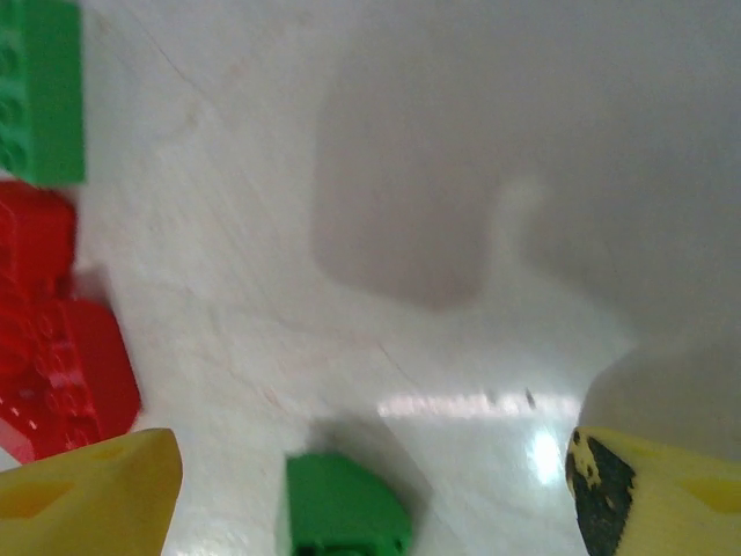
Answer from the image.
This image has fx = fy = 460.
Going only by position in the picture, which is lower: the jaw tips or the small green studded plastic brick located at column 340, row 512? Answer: The small green studded plastic brick located at column 340, row 512 is lower in the picture.
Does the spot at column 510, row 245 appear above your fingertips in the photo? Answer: Yes.
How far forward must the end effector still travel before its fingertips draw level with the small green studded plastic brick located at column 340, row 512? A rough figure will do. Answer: I'd say 0.01 meters.
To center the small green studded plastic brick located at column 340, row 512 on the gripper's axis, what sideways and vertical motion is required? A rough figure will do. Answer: Move the gripper 0.01 meters to the left and 0.03 meters down.
